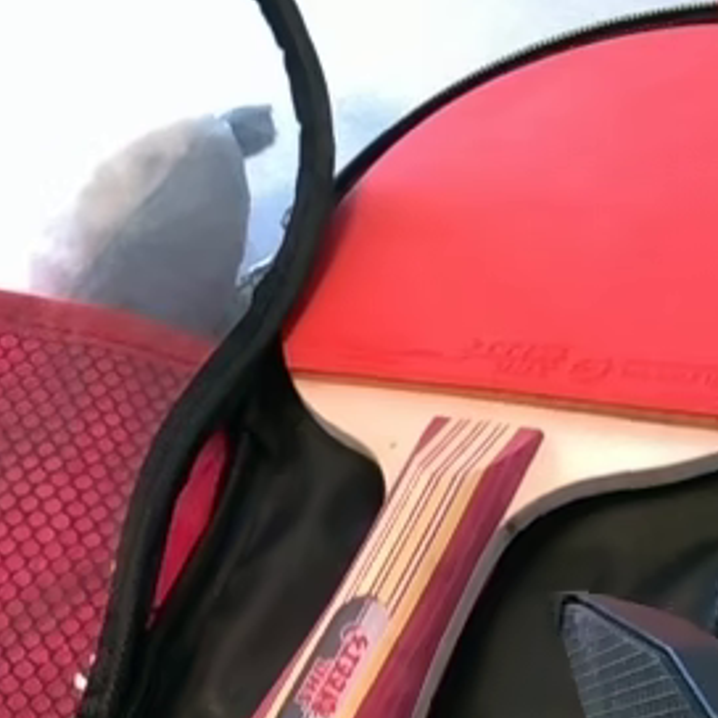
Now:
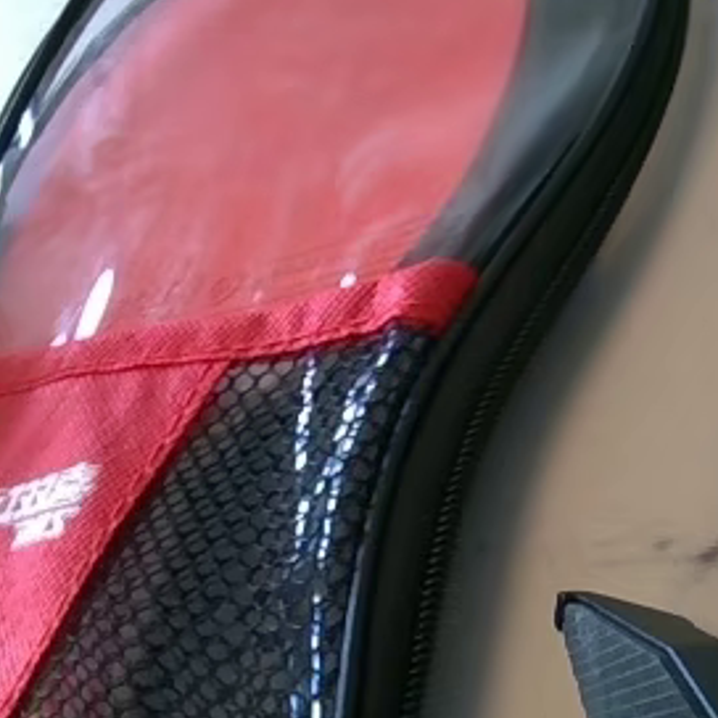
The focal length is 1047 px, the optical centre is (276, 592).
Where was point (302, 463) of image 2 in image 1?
moved
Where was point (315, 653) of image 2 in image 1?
out of view
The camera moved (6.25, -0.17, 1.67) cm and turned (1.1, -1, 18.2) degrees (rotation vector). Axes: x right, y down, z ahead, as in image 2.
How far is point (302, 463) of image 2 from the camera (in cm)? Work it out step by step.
In image 1: it moved, so can't triangulate
Estimated depth: about 16.8 cm
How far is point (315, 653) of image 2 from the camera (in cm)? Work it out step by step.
In image 1: out of view, so can't triangulate
Estimated depth: about 15.2 cm
